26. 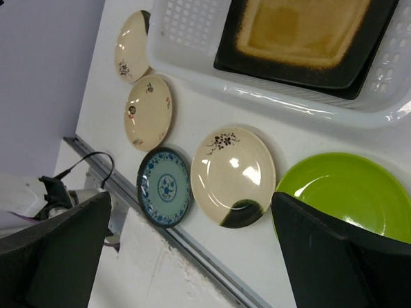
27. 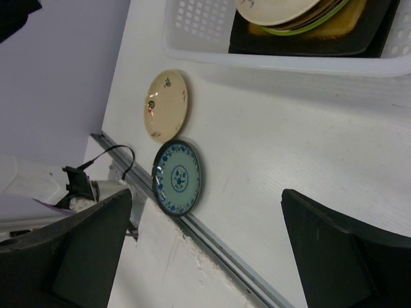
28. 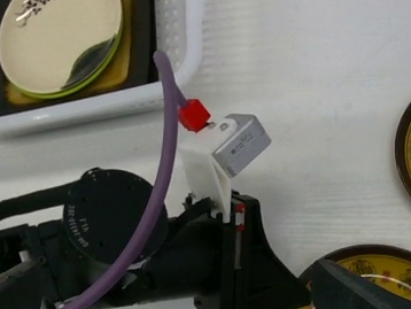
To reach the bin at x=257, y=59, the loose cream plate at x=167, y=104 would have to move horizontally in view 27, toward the right.
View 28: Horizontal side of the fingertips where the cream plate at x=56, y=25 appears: left
